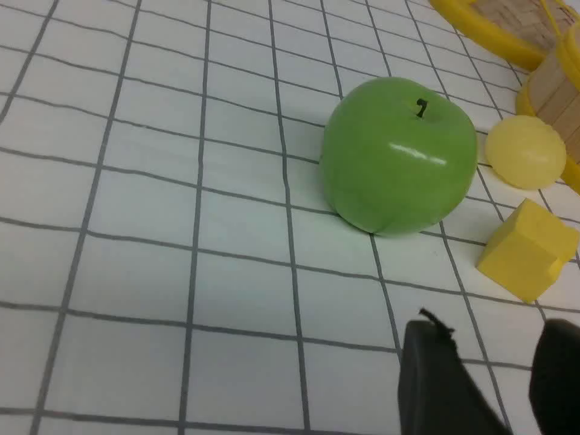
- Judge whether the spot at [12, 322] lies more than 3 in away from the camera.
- yes
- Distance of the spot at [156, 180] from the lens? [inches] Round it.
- roughly 10 in
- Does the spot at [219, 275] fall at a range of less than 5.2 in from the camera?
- no
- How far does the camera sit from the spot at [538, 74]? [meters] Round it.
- roughly 0.44 m
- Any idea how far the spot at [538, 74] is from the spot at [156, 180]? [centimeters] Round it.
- roughly 33 cm
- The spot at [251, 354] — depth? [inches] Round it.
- roughly 9 in
